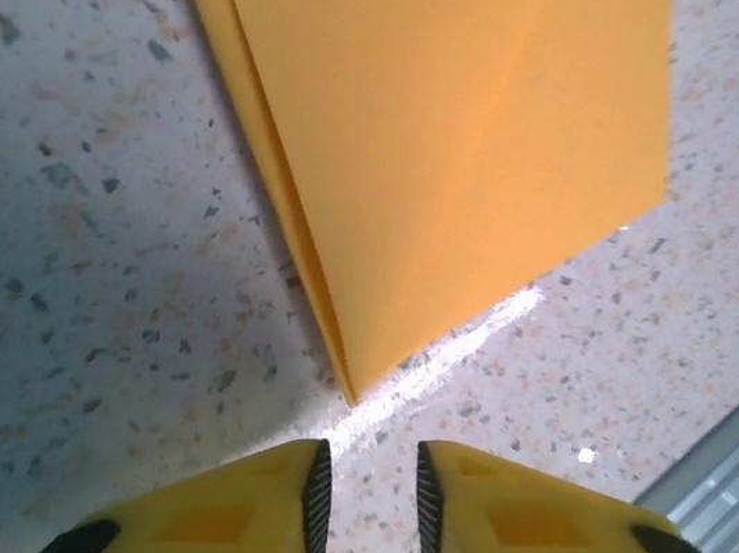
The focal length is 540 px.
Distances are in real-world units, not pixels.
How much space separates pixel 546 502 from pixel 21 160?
0.080 metres

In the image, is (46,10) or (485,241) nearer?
(46,10)

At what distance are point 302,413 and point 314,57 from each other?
64 mm

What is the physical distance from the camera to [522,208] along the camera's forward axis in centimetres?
11.3

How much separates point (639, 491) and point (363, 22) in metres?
0.183

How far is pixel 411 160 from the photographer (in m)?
0.096

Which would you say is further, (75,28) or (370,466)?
(370,466)

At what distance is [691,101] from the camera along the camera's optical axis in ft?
0.424

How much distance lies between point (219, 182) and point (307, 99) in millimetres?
18

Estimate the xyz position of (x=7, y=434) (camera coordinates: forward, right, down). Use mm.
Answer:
(78, -53, 23)

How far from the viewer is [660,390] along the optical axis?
6.72 inches

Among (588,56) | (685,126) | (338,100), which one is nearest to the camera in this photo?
(338,100)

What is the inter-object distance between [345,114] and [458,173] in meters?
0.026

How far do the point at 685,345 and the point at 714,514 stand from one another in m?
0.117

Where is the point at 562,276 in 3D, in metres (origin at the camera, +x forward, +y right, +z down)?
(0.128, 0.046, 0.000)

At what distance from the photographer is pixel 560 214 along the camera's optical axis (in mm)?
120

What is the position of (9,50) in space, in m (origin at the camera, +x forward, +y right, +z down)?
(0.063, -0.043, -0.027)

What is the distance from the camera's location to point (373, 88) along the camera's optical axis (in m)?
0.087

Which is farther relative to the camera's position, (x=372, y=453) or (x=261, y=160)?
(x=372, y=453)

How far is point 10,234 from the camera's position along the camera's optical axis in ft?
0.228

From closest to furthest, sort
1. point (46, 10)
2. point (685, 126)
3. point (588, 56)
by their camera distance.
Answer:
point (46, 10), point (588, 56), point (685, 126)

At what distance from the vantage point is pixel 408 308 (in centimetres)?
10.7

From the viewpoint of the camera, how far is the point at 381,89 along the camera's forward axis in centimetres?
8.8
